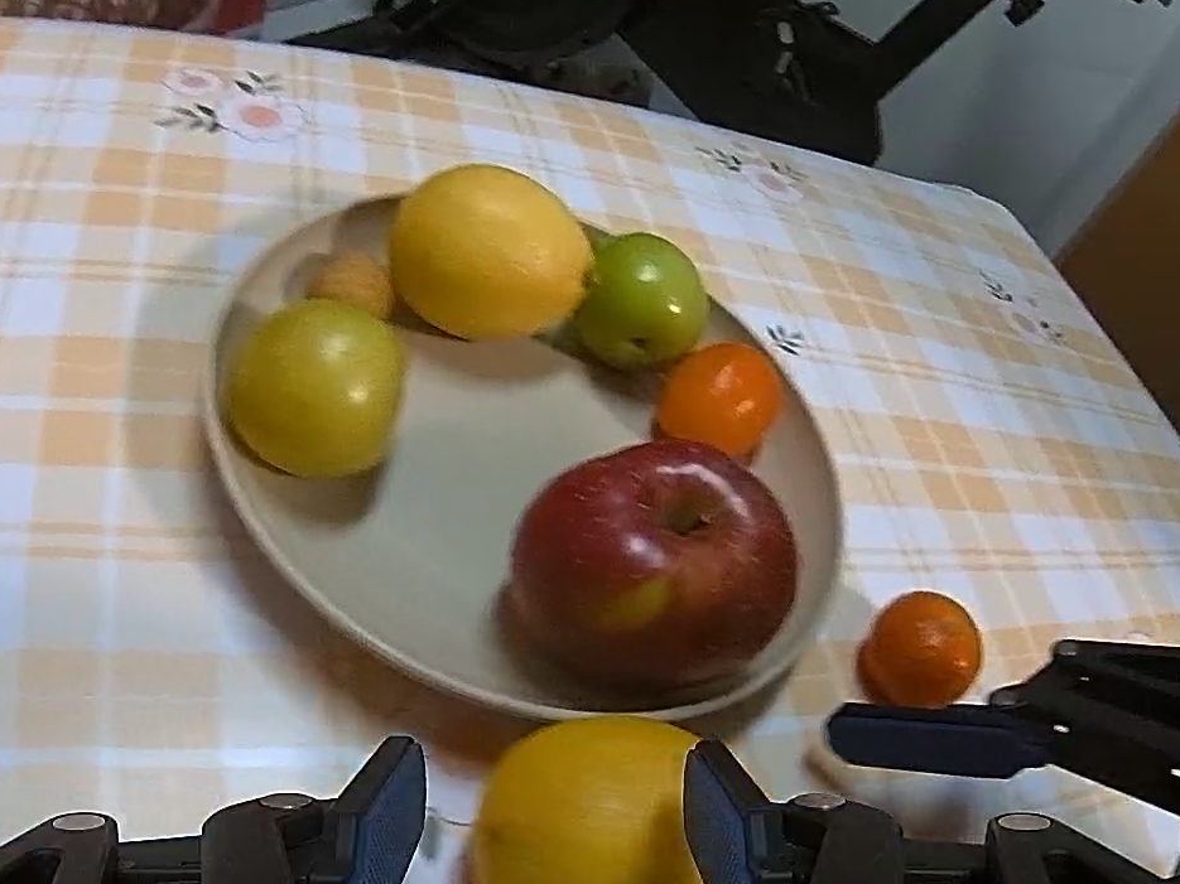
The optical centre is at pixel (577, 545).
Along the camera axes (x right, y up, z backward), how far is the red apple from the camera in each direction? Give signed values in mm.
Answer:
(22, -6, -203)
Give me the signed offset of the lemon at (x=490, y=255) from the camera along each of the axes x right, y up, z backward, in mm.
Answer:
(-17, 82, -266)
